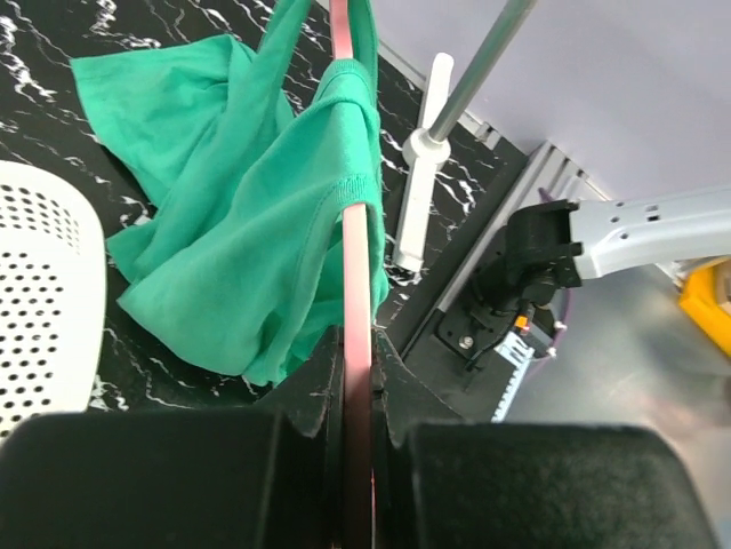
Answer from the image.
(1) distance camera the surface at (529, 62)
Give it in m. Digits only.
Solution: 0.638
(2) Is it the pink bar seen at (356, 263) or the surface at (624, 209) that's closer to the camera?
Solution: pink bar seen at (356, 263)
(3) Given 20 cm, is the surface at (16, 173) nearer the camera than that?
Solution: Nope.
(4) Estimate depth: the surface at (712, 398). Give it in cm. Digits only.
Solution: 61.8
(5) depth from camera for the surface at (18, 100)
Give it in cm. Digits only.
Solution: 44.2
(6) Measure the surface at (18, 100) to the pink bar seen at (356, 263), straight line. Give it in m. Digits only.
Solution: 0.504
